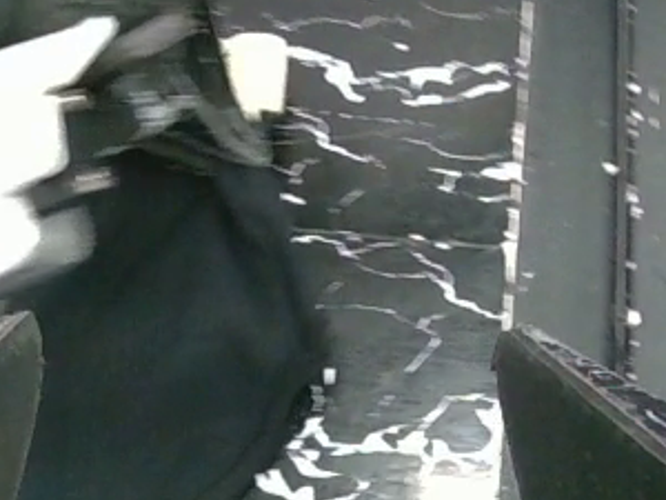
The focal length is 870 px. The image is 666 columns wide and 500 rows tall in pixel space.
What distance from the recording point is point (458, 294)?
0.34 metres

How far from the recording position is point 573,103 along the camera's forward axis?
1.205 ft

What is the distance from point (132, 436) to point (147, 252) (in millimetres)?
73

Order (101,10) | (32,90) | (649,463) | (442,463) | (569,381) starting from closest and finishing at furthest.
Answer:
(649,463)
(569,381)
(32,90)
(101,10)
(442,463)

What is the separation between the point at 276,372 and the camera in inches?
13.03

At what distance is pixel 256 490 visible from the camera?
12.48 inches

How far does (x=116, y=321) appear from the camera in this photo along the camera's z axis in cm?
34.2

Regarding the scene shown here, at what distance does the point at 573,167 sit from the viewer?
0.36m

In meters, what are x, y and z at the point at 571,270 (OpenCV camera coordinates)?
(0.091, 0.008, 0.339)

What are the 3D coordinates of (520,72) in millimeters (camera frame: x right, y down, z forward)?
(80, -76, 374)

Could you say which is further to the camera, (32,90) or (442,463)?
(442,463)

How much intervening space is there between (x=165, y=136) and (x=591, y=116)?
17.9cm

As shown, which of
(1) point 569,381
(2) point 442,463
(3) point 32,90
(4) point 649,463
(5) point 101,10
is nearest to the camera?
(4) point 649,463

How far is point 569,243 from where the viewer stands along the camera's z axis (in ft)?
1.13

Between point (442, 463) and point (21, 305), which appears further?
point (21, 305)

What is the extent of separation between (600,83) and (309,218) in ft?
0.45

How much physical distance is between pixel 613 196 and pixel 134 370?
201 millimetres

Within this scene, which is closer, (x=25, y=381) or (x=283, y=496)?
(x=25, y=381)

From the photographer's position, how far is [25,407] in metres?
0.14

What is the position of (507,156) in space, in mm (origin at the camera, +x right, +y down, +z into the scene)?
(71, -38, 358)

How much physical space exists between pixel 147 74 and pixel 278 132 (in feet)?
0.48

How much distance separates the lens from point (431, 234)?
348 mm

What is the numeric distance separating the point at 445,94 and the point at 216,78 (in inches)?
4.54
